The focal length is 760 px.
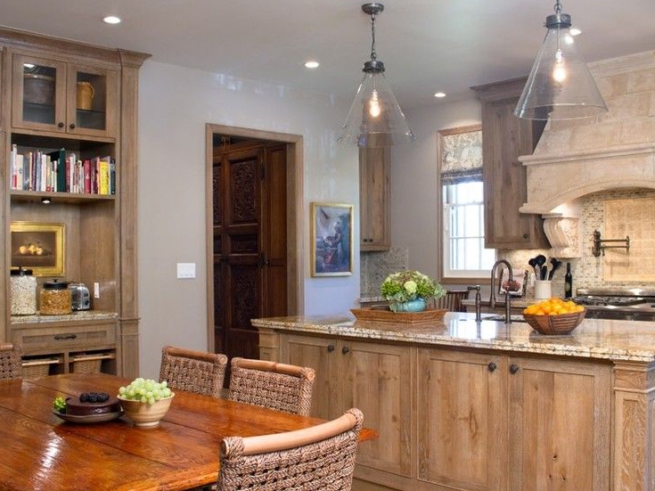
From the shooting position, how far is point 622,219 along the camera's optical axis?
5.99 m

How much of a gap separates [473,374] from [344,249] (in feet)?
11.5

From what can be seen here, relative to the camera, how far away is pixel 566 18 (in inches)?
131

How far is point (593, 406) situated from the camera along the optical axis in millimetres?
3050

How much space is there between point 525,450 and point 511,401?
0.71 ft

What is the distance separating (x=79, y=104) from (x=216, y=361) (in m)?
2.87

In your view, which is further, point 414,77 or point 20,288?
point 414,77

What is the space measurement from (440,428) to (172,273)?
2.80m

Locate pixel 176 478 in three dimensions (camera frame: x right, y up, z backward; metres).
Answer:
(-0.36, -0.56, -1.82)

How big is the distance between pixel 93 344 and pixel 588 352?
11.2ft

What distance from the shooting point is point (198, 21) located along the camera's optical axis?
4.76m

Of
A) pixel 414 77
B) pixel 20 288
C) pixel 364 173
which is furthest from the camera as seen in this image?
pixel 364 173

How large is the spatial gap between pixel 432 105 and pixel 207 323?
10.0 feet

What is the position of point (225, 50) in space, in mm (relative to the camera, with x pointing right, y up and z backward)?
(-721, 1375, -5377)

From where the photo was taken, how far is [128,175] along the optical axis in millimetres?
5366

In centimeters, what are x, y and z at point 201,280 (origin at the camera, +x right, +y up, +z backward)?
(-97, -27, -588)

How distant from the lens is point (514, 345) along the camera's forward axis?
3.24 m

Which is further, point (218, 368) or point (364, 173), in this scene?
point (364, 173)

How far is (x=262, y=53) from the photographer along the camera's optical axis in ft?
18.0

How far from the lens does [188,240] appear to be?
19.1 feet

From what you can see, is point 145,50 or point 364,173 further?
point 364,173

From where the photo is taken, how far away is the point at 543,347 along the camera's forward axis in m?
3.15

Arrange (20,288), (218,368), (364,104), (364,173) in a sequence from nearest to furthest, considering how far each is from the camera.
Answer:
(218,368) < (364,104) < (20,288) < (364,173)
